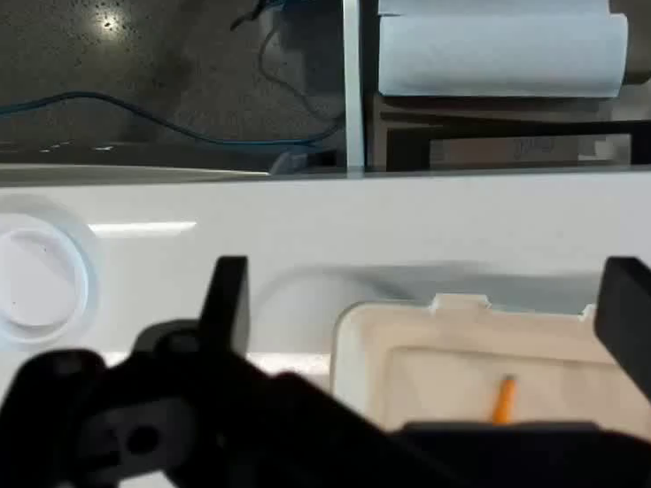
Query: What's the camera depth reading for the spot at pixel (399, 378)? Give it in centimeters. A rough figure will do. Say it as you would aloud.
Result: Forty-two centimetres.
Query: From where the camera is, is the spot at pixel (11, 128) the more distant one compared to the spot at pixel (508, 202)?
Result: Yes.
Query: Not the pixel distance, the real one: how far is the spot at pixel (399, 378) from the spot at pixel (508, 202)? Give it in centimeters. A rough figure will do. Say it as you would aloud.
Result: Thirteen centimetres.
Query: I need to know which of the spot at pixel (449, 3) and the spot at pixel (49, 277) is farther from the camera.
Result: The spot at pixel (449, 3).
Query: What's the distance to the spot at pixel (399, 187) from the camera position? Give it in centimeters. A rough figure will do. Say it as you would aloud.
Result: Forty centimetres.
Query: Is the camera more than 30 centimetres away from the spot at pixel (534, 98)?
Result: Yes.
